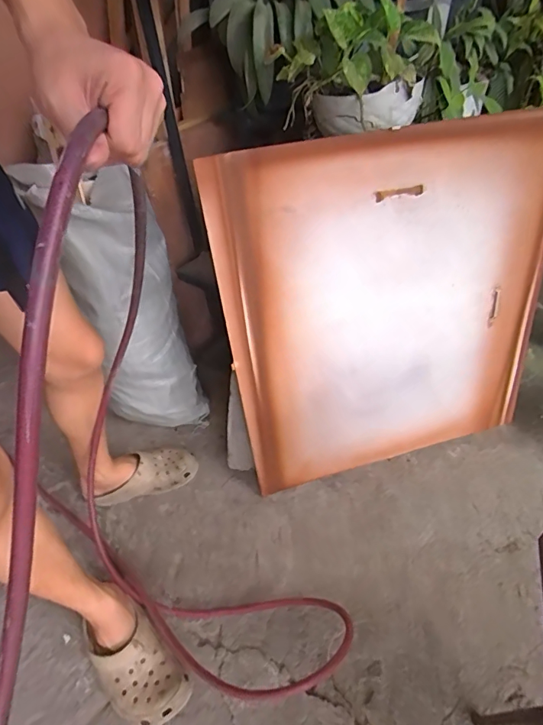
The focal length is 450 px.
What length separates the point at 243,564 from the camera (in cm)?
91.4

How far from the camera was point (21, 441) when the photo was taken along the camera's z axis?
26.8 centimetres

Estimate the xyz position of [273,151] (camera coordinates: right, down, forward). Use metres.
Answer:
(0.004, -0.305, 0.640)

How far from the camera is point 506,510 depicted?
3.141 ft

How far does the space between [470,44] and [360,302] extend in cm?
89.5

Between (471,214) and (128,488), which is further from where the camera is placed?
(128,488)

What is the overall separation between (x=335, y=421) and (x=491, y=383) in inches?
14.87

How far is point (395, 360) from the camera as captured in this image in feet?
2.964

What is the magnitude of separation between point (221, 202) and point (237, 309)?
0.179 metres

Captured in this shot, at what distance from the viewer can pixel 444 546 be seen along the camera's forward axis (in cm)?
88.9

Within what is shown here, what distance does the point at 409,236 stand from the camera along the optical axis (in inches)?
30.44

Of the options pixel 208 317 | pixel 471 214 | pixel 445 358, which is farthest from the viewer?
pixel 208 317

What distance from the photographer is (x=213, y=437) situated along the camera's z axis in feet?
3.731

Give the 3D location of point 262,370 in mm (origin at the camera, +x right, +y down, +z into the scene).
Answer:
(-16, 15, 853)

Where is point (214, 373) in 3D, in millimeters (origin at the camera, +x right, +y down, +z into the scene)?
(-157, 29, 1281)

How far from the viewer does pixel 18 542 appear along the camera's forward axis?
0.957 feet

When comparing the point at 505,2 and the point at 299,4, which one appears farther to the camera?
the point at 505,2

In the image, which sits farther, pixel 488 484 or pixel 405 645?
pixel 488 484

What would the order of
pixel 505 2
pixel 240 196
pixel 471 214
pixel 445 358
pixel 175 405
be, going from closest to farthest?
pixel 240 196 < pixel 471 214 < pixel 445 358 < pixel 175 405 < pixel 505 2

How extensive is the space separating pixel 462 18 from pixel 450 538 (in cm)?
130.6

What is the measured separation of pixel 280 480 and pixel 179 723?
1.425ft

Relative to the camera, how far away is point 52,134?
92.2 cm

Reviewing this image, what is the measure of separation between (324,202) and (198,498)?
692 millimetres
